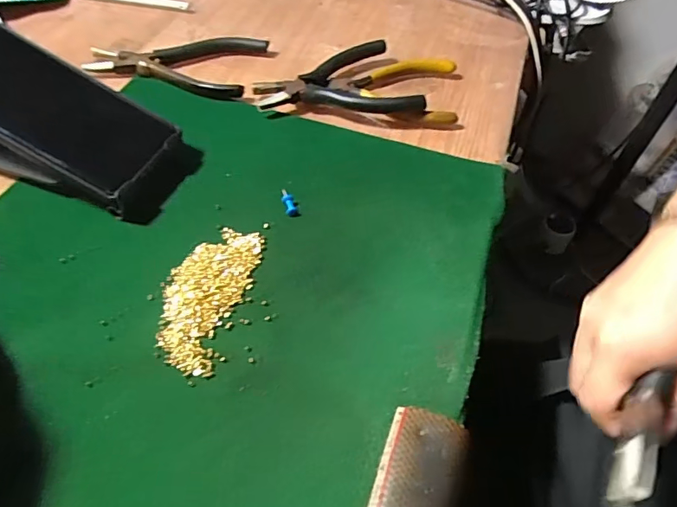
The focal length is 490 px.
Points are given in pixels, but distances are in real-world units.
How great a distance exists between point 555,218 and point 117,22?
1.048 metres

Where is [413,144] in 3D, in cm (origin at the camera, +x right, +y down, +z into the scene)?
(5.7, -8.2, 37.0)

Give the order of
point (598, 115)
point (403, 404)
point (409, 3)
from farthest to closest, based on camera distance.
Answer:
1. point (598, 115)
2. point (409, 3)
3. point (403, 404)

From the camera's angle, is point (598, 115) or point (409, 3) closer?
point (409, 3)

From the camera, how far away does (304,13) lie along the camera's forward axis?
494 mm

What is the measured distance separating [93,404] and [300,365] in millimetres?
103

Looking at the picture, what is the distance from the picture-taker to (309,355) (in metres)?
0.260

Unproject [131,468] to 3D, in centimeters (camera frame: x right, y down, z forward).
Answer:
(-9.5, 9.8, 22.2)

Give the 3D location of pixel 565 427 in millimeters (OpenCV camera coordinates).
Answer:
(152, 117, 326)

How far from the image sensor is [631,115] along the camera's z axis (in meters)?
1.206

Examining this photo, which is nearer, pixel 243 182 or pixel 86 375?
pixel 86 375

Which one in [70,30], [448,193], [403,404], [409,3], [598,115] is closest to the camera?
[403,404]

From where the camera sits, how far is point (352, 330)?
270mm

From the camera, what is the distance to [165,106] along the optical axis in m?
0.382

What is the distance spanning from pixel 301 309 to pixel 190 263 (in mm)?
72

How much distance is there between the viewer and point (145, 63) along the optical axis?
40.3cm

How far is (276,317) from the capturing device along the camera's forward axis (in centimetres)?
27.2

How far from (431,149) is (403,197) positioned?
6.0 cm

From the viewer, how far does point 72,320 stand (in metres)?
0.268

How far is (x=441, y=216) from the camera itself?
1.062ft

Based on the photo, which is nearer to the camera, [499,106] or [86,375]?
[86,375]

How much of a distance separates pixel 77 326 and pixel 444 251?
21.7 cm

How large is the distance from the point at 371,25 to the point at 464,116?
0.154 m
